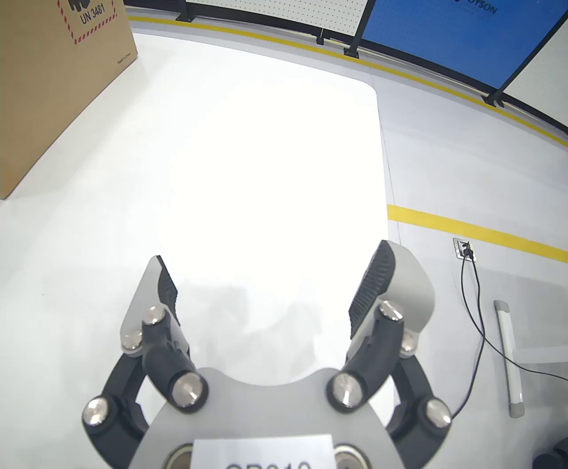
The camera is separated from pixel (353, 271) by 223 millimeters.
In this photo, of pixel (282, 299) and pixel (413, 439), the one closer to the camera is pixel (413, 439).
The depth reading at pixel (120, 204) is 221 millimeters.
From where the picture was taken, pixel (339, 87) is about 363 millimeters away.
